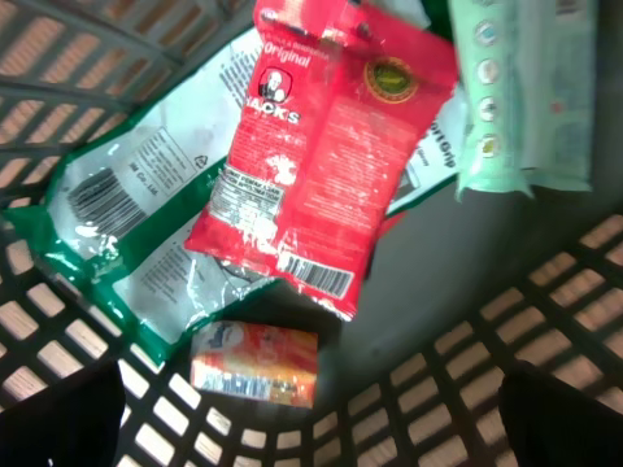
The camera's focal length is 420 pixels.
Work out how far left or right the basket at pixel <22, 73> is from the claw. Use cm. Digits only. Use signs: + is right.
-10.6
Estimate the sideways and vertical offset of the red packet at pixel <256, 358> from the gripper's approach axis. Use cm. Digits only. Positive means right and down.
[-3.1, 10.5]
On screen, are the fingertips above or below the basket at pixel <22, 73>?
below
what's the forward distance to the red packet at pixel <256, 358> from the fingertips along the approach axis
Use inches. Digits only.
4.8
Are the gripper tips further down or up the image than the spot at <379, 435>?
up
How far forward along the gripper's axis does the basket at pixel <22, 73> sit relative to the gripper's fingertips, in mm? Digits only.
95
